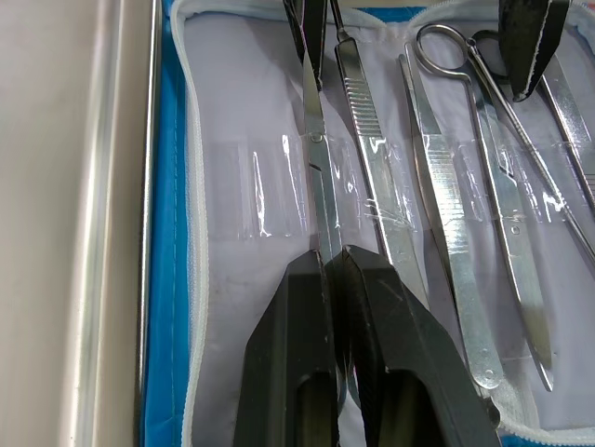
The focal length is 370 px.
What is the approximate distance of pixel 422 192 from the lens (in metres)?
0.116

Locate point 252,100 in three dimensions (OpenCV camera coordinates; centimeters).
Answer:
(-1.6, -4.2, 12.4)

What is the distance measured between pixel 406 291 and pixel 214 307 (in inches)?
1.96

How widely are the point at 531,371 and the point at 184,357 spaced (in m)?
0.092

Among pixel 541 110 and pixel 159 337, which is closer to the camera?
pixel 159 337

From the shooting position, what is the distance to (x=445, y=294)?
104 millimetres

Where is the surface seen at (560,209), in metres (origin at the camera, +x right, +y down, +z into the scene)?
(0.084, -0.004, 0.117)

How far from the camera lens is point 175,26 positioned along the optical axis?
0.404ft

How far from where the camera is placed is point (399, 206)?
0.113 meters

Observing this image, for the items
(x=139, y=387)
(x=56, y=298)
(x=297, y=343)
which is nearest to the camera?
(x=297, y=343)

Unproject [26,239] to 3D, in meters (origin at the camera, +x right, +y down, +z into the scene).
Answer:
(-0.091, 0.006, 0.120)

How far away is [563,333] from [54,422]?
0.143 meters

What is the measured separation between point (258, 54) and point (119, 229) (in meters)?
0.079

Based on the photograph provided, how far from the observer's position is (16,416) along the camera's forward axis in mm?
106

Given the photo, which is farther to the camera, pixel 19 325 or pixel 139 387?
pixel 19 325

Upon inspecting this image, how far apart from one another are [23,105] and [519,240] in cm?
17.9

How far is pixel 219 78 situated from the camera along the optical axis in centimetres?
12.6

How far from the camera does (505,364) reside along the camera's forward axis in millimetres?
99

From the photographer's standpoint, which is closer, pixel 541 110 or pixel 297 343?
pixel 297 343

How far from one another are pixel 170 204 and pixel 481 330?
0.093m

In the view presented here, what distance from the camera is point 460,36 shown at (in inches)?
5.47

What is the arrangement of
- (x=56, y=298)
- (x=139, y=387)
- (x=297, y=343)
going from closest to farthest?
(x=297, y=343), (x=139, y=387), (x=56, y=298)

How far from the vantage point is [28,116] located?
134 mm
